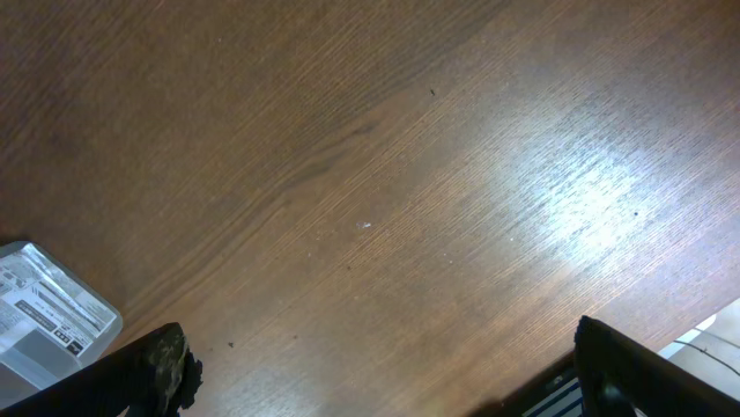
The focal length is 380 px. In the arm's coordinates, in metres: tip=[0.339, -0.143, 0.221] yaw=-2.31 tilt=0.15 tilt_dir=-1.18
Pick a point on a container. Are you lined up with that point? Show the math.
Container: pixel (60, 323)
Spot straight below the gripper: (350, 170)
Offset right in the picture ~ -0.219 m
Offset up in the picture ~ -0.104 m
Picture right, in the arm's axes = (cos(yaw), sin(yaw)) = (cos(-2.31), sin(-2.31)) = (-0.674, -0.739)
Picture up, in the arm's axes = (-sin(yaw), cos(yaw)) = (0.739, -0.674)
Move = offset right * picture right + offset up * picture up = -0.219 * (-0.674, -0.739) + (-0.104) * (0.739, -0.674) = (0.071, 0.232) m
Goal = tip + move = (0.339, -0.143) + (0.071, 0.232) = (0.410, 0.089) m
Length of the move = sqrt(0.071**2 + 0.232**2) = 0.243 m
Lined up (within 0.02 m)? 0.243 >= 0.02, so no
